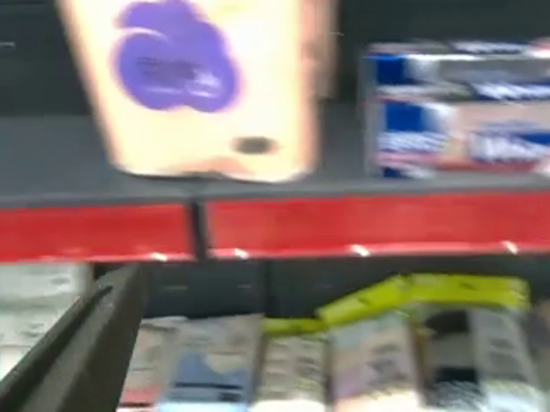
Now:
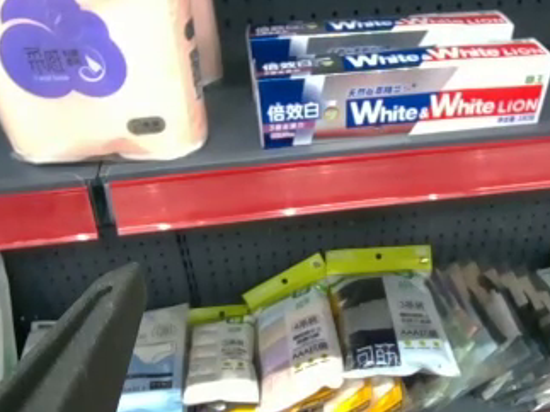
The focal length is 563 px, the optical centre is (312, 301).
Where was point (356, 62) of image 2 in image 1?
[484, 90]
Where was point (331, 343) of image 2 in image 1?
[409, 374]
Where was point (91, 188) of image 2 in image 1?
[187, 205]
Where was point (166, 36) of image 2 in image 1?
[285, 54]
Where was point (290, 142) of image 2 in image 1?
[403, 173]
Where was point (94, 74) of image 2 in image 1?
[208, 89]
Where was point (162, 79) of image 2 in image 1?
[276, 98]
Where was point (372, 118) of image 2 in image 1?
[495, 153]
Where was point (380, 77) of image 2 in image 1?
[512, 110]
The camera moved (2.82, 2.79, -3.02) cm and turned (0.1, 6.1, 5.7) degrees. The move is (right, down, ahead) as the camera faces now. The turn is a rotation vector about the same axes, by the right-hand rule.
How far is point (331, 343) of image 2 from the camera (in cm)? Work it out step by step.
Same point in image 1: (409, 374)
Lens distortion: small
Corrected for the turn = (409, 374) rotated by (-0.1, -6.1, -5.7) degrees = (355, 367)
Parallax in x = 355 - 331 = 24 px
Pixels from centre = 355 - 312 = 43 px
Depth = (focal length * move right - pixels from centre * move ahead) / parallax = (563 * 2.82 - 43 * (-3.02)) / 24 = (1587.66 - (-129.86)) / 24 = 1717.52 / 24 = 71.6 cm
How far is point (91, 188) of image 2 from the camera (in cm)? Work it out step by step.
Same point in image 1: (187, 205)
Lens distortion: small
Corrected for the turn = (187, 205) rotated by (-0.1, -6.1, -5.7) degrees = (113, 219)
Parallax in y = 219 - 188 = 31 px
Pixels from centre = 219 - 301 = -82 px
Depth = (focal length * move down - pixels from centre * move ahead) / parallax = (563 * 2.79 - (-82) * (-3.02)) / 31 = (1570.77 - 247.64) / 31 = 1323.13 / 31 = 42.7 cm
